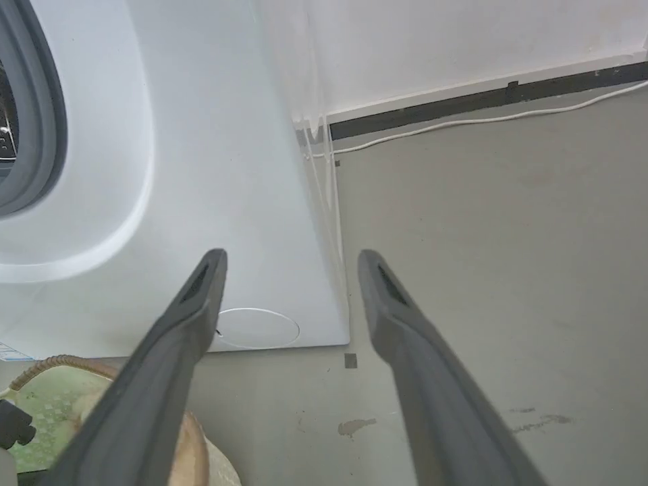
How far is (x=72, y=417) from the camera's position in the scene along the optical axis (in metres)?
0.372

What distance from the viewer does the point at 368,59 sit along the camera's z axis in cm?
68.1

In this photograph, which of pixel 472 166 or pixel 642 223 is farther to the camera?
pixel 472 166

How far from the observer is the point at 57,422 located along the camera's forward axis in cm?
36.3

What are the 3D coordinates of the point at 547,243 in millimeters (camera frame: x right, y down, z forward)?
(330, 0, 527)

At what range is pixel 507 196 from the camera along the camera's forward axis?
0.598 metres

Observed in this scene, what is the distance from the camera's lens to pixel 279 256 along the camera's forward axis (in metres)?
0.296

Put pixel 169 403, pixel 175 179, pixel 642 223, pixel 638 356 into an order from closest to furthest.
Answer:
pixel 169 403
pixel 175 179
pixel 638 356
pixel 642 223

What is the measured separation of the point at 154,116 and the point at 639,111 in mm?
865

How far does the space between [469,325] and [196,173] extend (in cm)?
40.6

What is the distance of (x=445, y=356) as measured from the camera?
78 millimetres

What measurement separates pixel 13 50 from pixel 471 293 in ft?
1.789

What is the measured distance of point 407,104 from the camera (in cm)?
74.5

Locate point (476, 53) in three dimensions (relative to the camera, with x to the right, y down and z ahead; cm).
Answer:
(29.7, -37.2, 67.7)

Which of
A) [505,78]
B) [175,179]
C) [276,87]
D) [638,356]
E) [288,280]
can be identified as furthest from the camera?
[505,78]

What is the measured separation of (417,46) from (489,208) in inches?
13.73

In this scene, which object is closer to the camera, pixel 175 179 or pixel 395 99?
pixel 175 179

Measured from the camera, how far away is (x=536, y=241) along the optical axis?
533 millimetres

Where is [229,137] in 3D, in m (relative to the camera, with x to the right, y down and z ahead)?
(-0.060, -0.068, 0.205)

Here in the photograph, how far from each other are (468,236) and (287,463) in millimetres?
421

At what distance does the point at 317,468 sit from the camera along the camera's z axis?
38.2 cm

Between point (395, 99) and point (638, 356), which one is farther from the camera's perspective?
point (395, 99)

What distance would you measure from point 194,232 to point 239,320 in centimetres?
15.3
